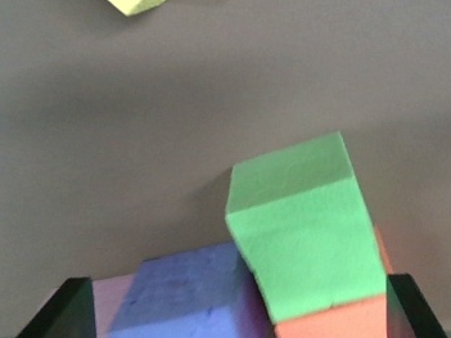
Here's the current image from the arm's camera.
If the robot kept only the left half of the image, would the green cube at 298,220 still be visible?
no
Where would the green cube at 298,220 land, top or bottom, once the image is given a quarter-turn clockwise?
bottom
